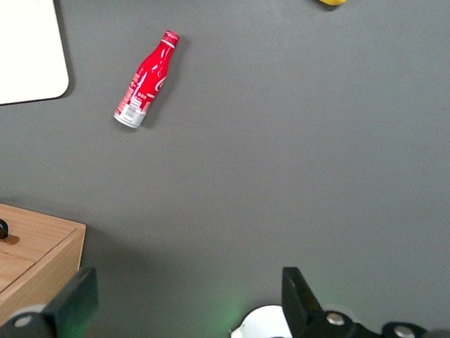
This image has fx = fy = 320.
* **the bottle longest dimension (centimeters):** 18.8
